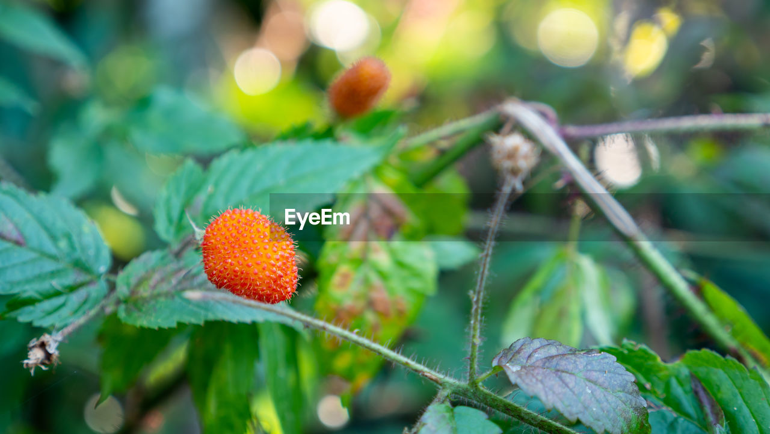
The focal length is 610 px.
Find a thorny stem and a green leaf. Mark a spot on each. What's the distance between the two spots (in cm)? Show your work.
Thorny stem: at (485, 274), depth ≈ 11.7 cm
Green leaf: at (261, 180), depth ≈ 14.1 cm
Offset across the image ≈ 5.2 cm
Depth offset = 14.1 - 11.7 = 2.4 cm
Straight-line distance = √(offset across the image² + depth offset²) = √(5.2² + 2.4²) = 5.7 cm
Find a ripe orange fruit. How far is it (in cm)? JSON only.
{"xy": [250, 256], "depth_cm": 11.2}
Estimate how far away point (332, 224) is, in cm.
15.9
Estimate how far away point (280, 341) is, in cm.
14.9
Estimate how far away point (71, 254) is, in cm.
12.7
